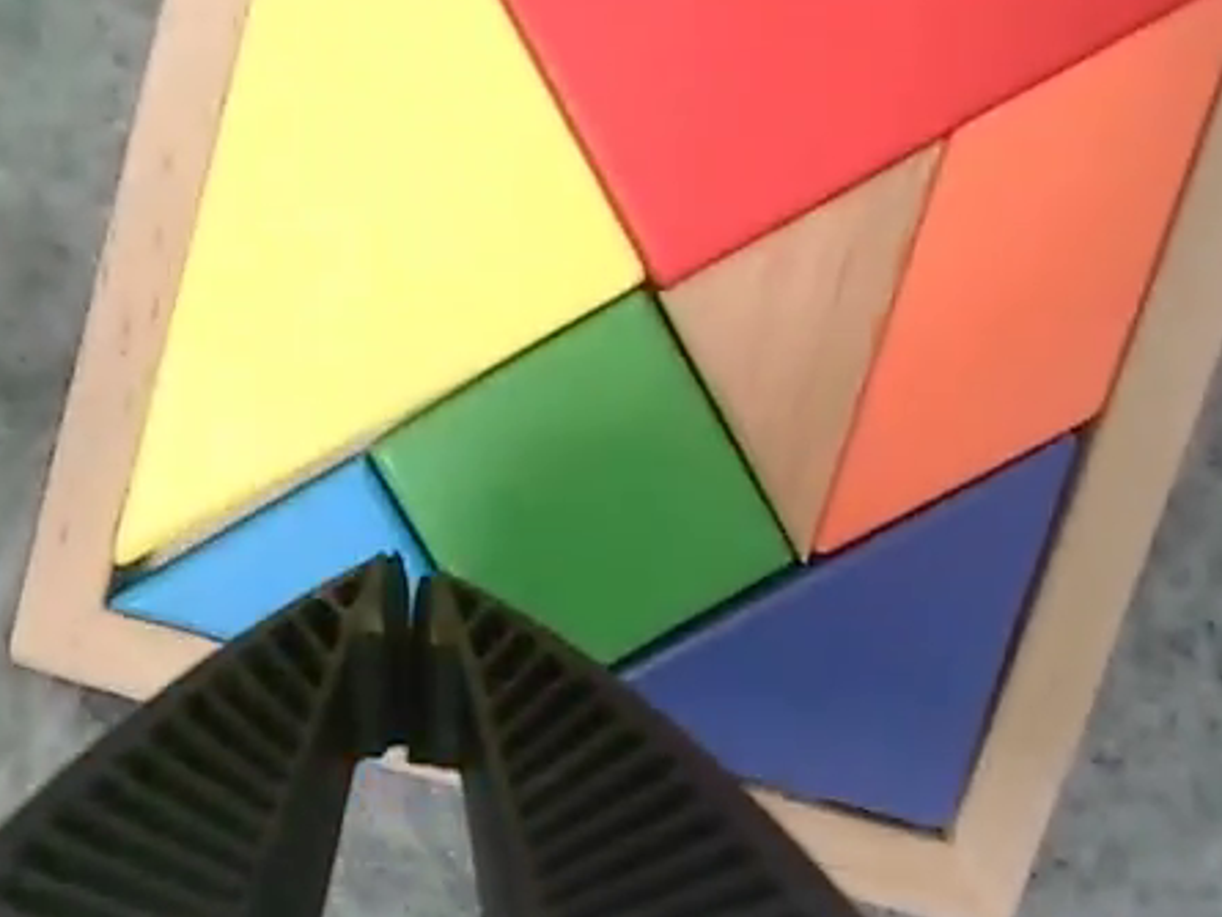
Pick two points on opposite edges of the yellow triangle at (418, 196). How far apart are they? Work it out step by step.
True size ~ 5.0 cm
Edge pixels: (217, 146), (629, 250)
Size in pixels = sqrt((629 - 217)**2 + (250 - 146)**2) = 425 px
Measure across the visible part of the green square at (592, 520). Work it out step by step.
True size ~ 3.8 cm
Edge pixels: (506, 365), (657, 636)
Size in pixels = sqrt((657 - 506)**2 + (636 - 365)**2) = 310 px
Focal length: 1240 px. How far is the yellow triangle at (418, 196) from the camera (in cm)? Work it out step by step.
Depth = focal length * true size / size in pixels = 1240 * 5.0 / 425 = 14.6 cm
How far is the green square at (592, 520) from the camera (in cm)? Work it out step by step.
Depth = focal length * true size / size in pixels = 1240 * 3.8 / 310 = 15.2 cm
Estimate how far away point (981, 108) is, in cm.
14.3
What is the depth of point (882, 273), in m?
0.145
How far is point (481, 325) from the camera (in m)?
0.148
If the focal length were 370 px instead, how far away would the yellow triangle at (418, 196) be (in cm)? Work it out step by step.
Depth = focal length * true size / size in pixels = 370 * 5.0 / 425 = 4.4 cm
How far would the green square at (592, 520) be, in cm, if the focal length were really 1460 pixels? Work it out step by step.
Depth = focal length * true size / size in pixels = 1460 * 3.8 / 310 = 17.9 cm
